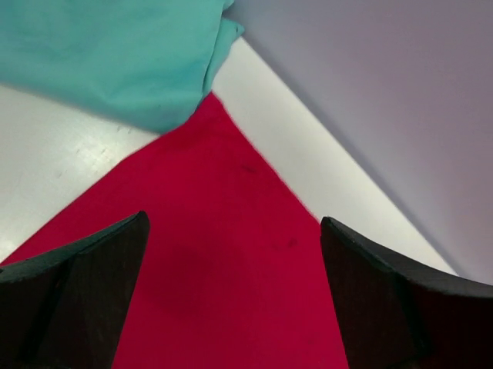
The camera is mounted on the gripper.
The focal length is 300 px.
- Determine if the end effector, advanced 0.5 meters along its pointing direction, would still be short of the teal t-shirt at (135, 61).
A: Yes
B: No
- B
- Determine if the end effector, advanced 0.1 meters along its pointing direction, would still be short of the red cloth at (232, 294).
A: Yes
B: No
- B
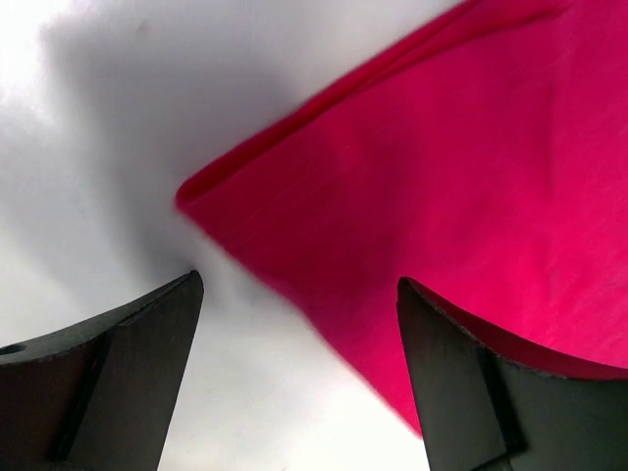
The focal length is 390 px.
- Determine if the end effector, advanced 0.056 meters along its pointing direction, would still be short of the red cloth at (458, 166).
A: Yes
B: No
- B
